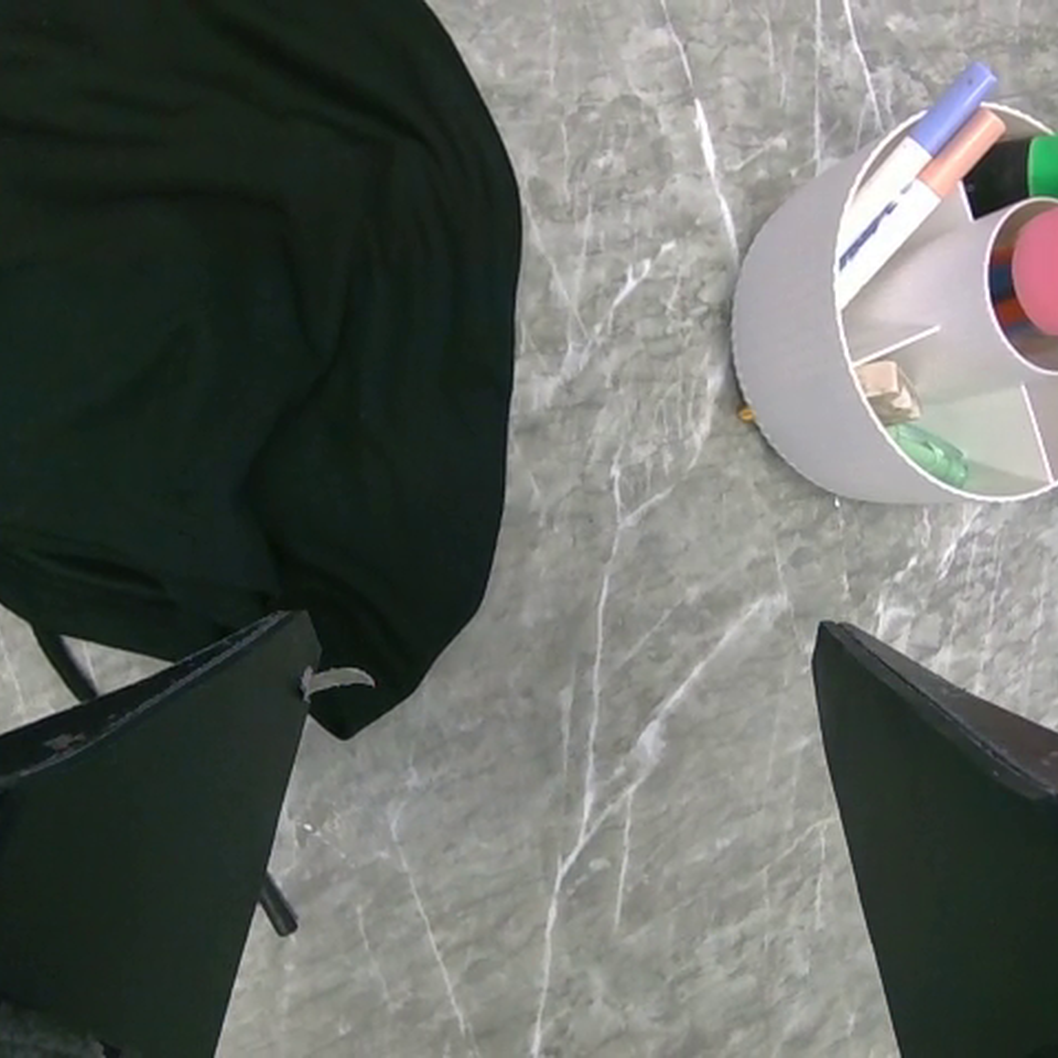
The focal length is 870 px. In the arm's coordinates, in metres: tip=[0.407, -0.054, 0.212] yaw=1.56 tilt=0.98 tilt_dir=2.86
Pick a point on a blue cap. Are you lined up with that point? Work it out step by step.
Blue cap: pixel (977, 82)
Where the gripper would land if it went straight down: (398, 601)
Error right in the picture ~ 0.175 m
Error up in the picture ~ 0.182 m
Picture right, in the arm's axes = (cos(yaw), sin(yaw)) = (cos(1.56), sin(1.56)) = (0.011, 1.000)
Picture up, in the arm's axes = (-sin(yaw), cos(yaw)) = (-1.000, 0.011)
Move = error right * picture right + error up * picture up = 0.175 * (0.011, 1.000) + 0.182 * (-1.000, 0.011) = (-0.180, 0.177) m
Goal = tip + move = (0.407, -0.054) + (-0.180, 0.177) = (0.227, 0.123) m
Distance to move = sqrt((-0.180)**2 + 0.177**2) = 0.252 m
Lined up (within 0.02 m)? 0.252 >= 0.02, so no
